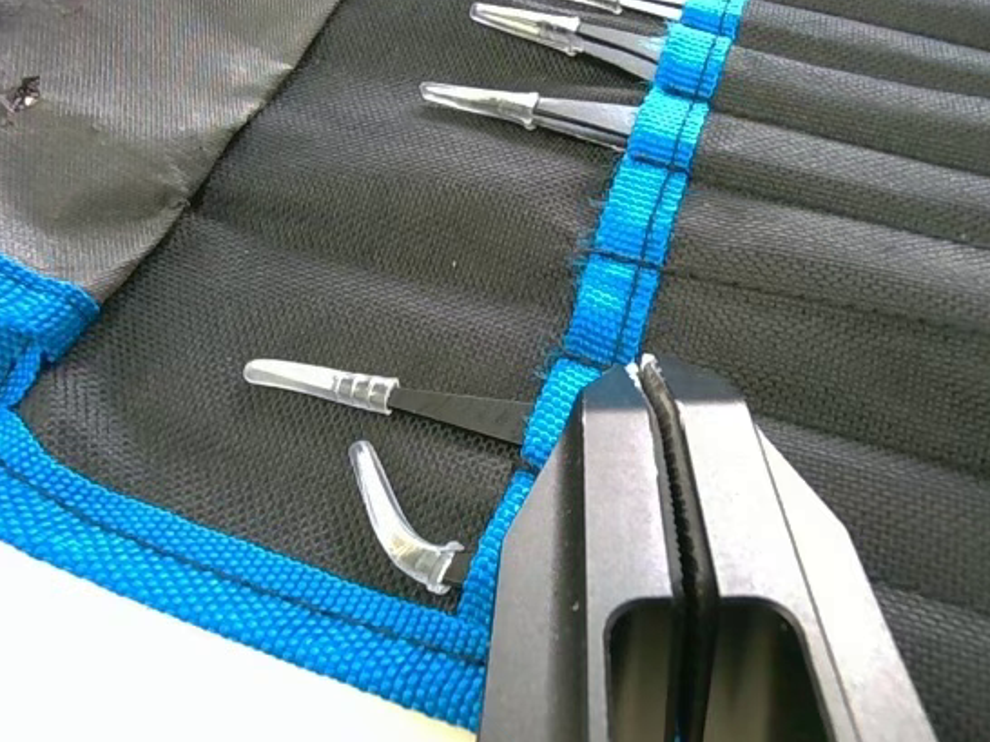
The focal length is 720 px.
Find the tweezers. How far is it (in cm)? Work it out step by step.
Position in the image: (582, 118)
Opposite edges: (423, 94), (631, 129)
Size in the image = sqrt((631 - 423)^2 + (129 - 94)^2) = 211 px
True size ≈ 4.0 cm
Depth = focal length * true size / size in the image = 720 * 4.0 / 211 = 13.6 cm
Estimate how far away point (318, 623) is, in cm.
8.7
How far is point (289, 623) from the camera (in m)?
0.087
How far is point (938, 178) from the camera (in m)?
0.123
